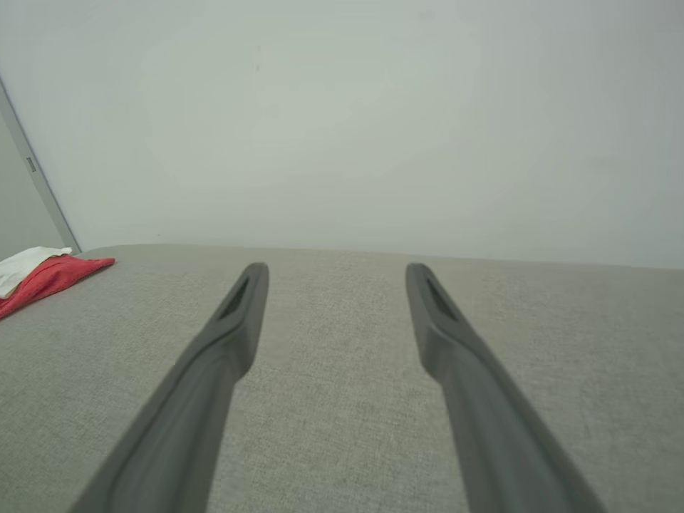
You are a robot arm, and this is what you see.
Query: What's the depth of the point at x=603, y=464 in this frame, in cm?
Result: 19.4 cm
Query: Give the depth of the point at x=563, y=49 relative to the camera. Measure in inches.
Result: 17.9 in
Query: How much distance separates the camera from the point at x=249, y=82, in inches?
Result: 24.1 in
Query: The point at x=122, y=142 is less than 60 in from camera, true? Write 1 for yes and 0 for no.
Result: 1
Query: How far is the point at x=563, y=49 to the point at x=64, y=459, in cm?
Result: 68.2 cm
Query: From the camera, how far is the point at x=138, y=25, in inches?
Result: 24.8 in
